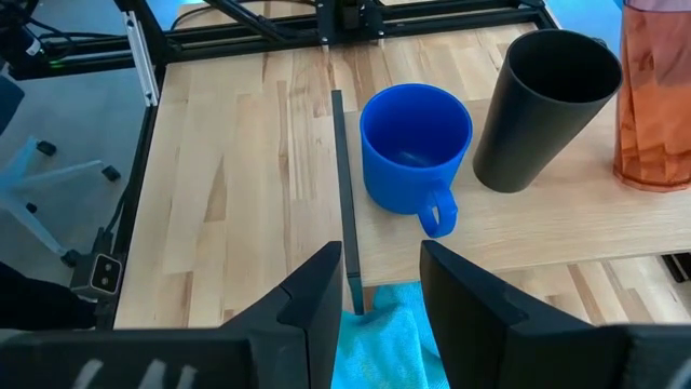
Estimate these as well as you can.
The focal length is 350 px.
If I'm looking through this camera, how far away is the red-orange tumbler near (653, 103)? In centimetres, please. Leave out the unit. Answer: 28.5
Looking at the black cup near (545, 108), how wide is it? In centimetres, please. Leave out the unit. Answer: 7.4
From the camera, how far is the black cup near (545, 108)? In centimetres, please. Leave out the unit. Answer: 23.5
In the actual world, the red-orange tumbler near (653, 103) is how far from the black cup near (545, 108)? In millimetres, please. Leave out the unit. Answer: 128
